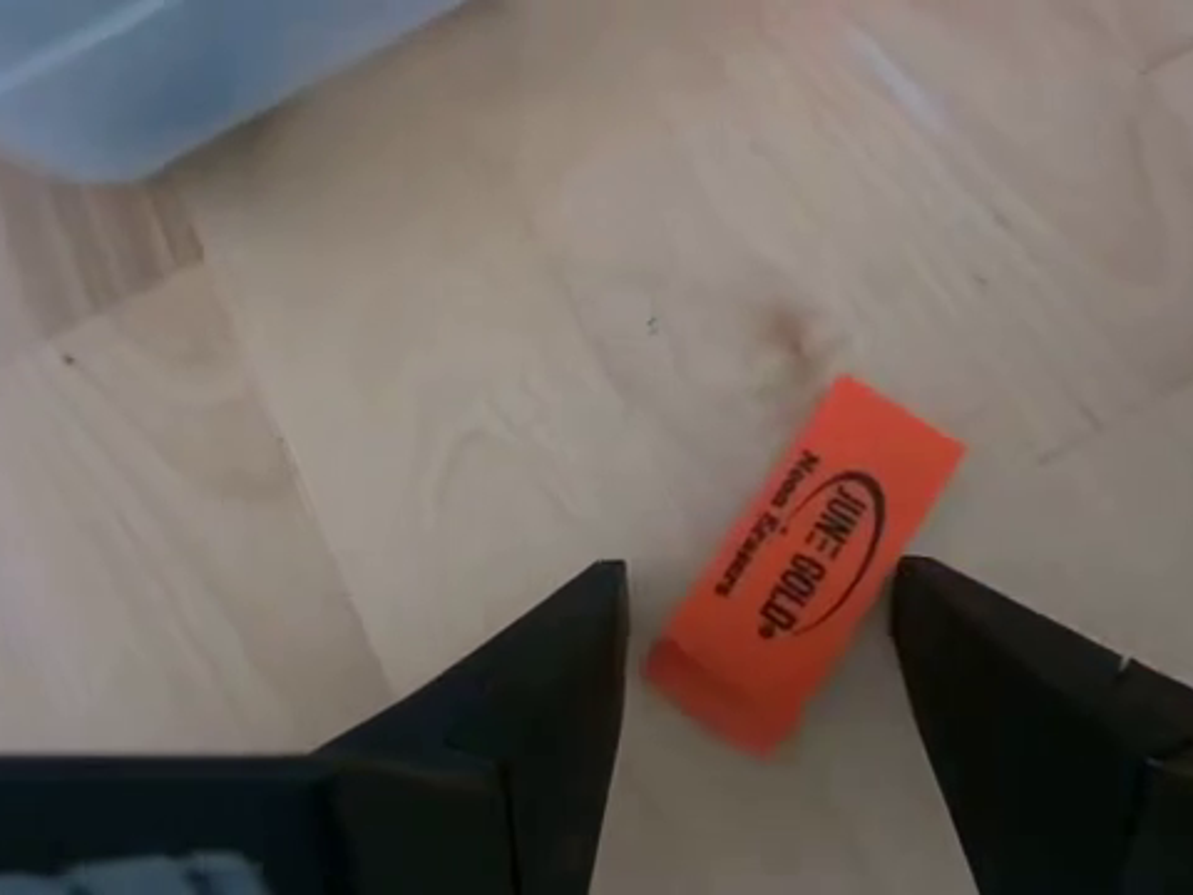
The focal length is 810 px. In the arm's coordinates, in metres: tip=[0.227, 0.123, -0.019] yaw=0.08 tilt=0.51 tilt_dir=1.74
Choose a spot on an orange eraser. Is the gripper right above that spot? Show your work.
Orange eraser: at (804, 560)
Where the gripper would land: (762, 589)
Gap right in the picture ≈ 0.005 m
Gap up in the picture ≈ 0.004 m
Picture right, in the arm's axes = (cos(yaw), sin(yaw)) = (cos(0.08), sin(0.08)) = (0.997, 0.080)
Picture up, in the arm's axes = (-sin(yaw), cos(yaw)) = (-0.080, 0.997)
Move = gap right × picture right + gap up × picture up = 0.005 × (0.997, 0.080) + 0.004 × (-0.080, 0.997) = (0.005, 0.004) m
Goal = tip + move = (0.227, 0.123) + (0.005, 0.004) = (0.232, 0.127) m
Distance to move = √(0.005² + 0.004²) = 0.006 m
Lined up (within 0.02 m)? 0.006 < 0.02, so yes
